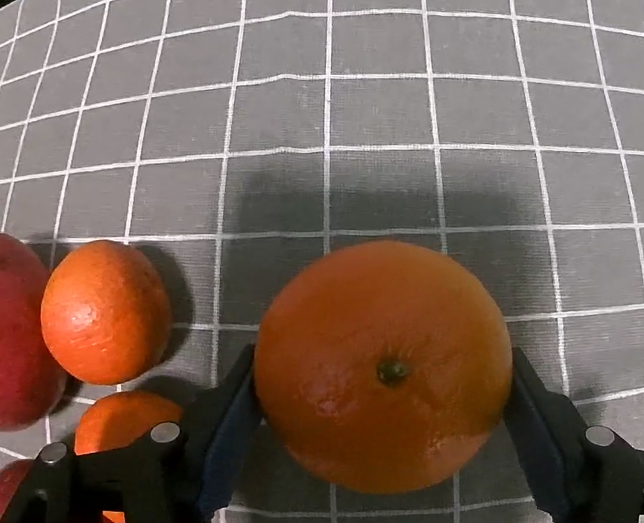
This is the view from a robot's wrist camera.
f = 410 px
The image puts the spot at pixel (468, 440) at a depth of 8.0 centimetres.
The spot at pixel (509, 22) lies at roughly 14.2 centimetres from the camera.
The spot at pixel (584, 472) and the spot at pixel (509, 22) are 17.1 centimetres apart.
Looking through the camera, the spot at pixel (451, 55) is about 14.6 centimetres away.
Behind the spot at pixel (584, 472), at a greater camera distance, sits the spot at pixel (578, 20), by 7.7 centimetres.
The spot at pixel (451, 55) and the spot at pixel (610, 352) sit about 13.2 centimetres from each other.
